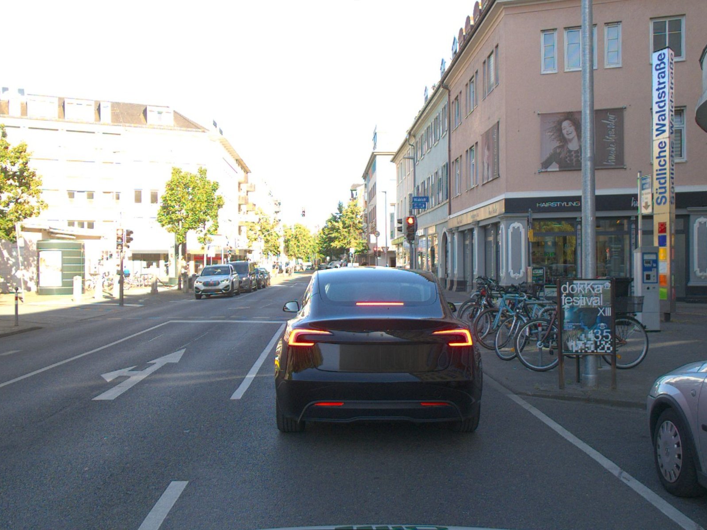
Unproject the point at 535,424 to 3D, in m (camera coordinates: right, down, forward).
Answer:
(1.73, 1.44, 6.77)

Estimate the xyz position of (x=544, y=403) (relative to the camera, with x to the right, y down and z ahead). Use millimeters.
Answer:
(2083, 1432, 7777)

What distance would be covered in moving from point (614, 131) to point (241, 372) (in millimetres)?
20563

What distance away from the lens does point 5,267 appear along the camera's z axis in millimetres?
40074

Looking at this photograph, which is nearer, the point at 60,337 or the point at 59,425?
the point at 59,425

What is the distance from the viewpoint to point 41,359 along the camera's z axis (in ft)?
40.0

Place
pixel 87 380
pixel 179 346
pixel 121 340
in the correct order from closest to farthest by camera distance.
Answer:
pixel 87 380, pixel 179 346, pixel 121 340

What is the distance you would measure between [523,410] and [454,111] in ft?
109

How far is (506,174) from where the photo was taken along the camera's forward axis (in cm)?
2752

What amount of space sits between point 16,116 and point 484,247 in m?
63.0

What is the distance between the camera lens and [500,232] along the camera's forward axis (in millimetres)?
27839

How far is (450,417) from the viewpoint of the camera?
18.5 ft

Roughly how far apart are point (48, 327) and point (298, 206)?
45783 millimetres

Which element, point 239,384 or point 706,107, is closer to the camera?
point 239,384

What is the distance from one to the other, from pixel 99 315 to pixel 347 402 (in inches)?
797

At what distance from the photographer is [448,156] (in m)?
40.6

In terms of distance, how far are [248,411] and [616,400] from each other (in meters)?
4.03

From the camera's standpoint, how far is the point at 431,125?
46.4m

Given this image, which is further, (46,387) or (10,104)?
(10,104)

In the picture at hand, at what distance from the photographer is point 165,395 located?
8270 millimetres

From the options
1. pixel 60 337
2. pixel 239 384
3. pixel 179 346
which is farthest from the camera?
pixel 60 337

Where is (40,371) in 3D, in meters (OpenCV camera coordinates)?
(-4.60, 1.50, 10.51)

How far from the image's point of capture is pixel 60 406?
7.72m
